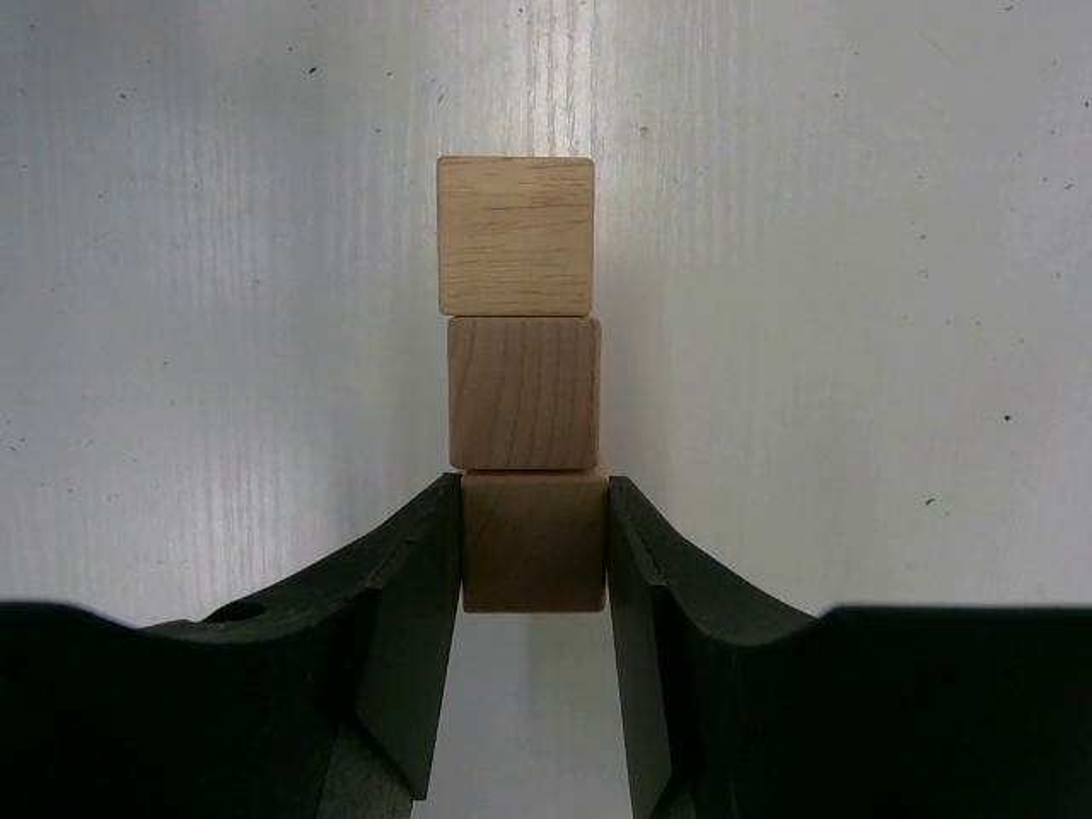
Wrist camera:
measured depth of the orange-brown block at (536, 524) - 13.6 centimeters
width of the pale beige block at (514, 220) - 2.9 centimeters
